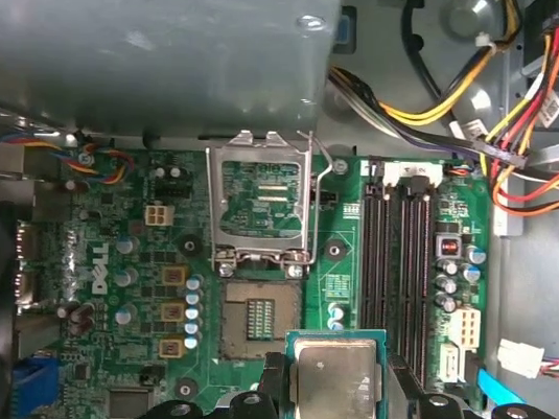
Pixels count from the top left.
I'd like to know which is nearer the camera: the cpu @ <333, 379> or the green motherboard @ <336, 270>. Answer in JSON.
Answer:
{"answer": "cpu"}
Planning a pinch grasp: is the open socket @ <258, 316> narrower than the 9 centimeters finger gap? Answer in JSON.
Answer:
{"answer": true}
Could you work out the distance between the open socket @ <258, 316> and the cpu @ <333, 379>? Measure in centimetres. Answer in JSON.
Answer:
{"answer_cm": 6.9}
